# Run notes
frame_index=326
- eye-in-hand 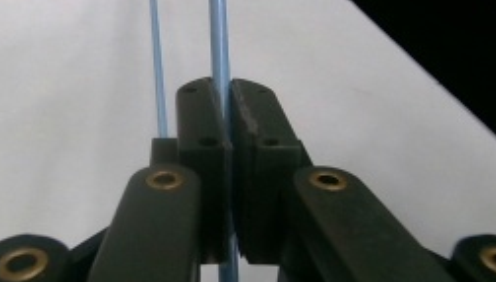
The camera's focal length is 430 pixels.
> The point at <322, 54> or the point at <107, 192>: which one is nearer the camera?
the point at <107, 192>
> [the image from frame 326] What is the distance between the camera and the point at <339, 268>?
6.4 cm
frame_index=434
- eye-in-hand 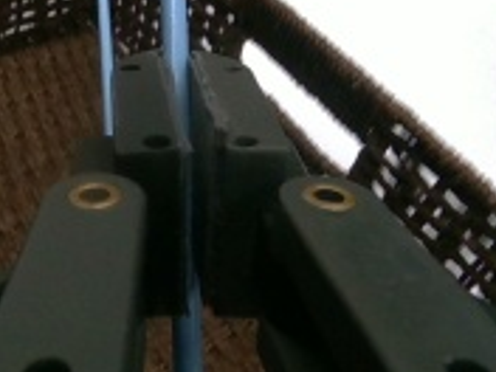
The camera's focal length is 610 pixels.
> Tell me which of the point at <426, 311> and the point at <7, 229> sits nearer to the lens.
the point at <426, 311>
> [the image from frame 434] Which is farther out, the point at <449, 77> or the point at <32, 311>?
the point at <449, 77>
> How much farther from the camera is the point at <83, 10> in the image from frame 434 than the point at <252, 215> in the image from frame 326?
30.1 cm
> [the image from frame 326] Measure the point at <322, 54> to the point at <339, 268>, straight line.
33.8 cm
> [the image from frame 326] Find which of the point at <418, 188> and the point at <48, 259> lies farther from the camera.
the point at <418, 188>
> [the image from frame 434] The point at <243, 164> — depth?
8.7 cm
